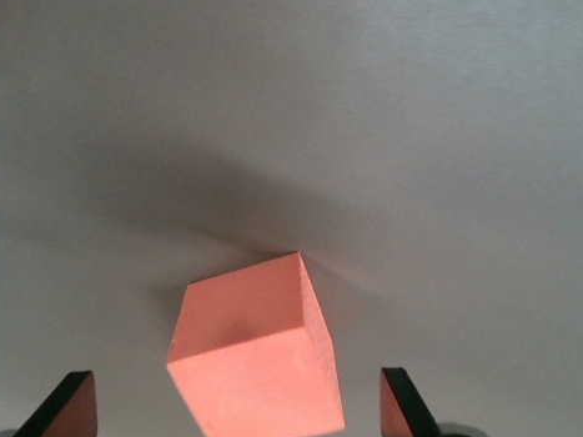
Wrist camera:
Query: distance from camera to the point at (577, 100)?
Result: 0.21 m.
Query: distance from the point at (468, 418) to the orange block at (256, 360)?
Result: 0.16 m.
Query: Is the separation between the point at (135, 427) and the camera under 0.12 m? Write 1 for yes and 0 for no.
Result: 0
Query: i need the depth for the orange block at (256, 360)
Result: 0.20 m.
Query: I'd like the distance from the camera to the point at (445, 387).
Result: 0.28 m.
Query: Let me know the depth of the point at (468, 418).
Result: 0.29 m.
